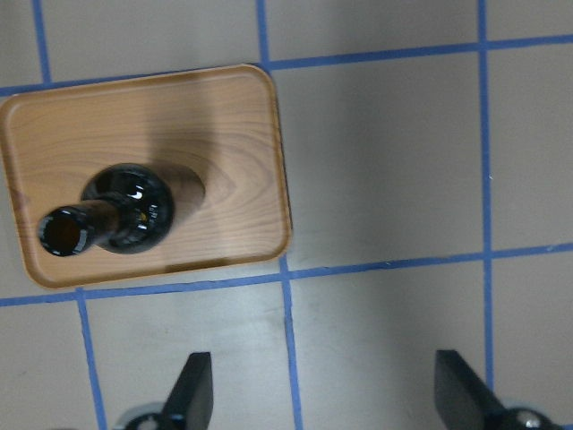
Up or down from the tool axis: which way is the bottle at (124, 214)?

Up

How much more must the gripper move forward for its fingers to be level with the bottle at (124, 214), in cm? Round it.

13 cm

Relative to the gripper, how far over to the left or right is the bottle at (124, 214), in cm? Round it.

13 cm to the left

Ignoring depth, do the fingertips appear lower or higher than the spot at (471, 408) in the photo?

Higher

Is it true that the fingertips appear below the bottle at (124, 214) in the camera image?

Yes

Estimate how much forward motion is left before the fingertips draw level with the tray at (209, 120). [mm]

318 mm

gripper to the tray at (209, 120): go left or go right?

Left

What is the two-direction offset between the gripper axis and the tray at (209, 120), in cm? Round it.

10 cm to the left, 13 cm up

